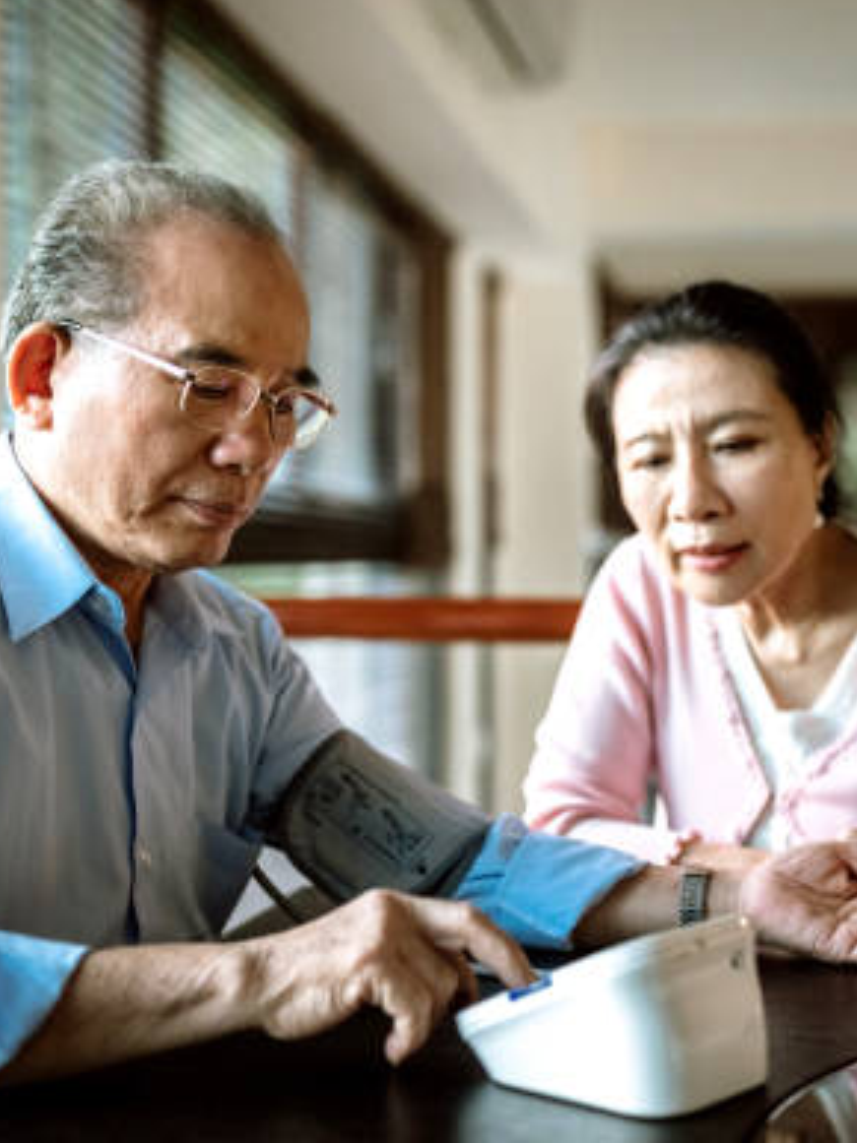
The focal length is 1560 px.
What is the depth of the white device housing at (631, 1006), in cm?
81.3
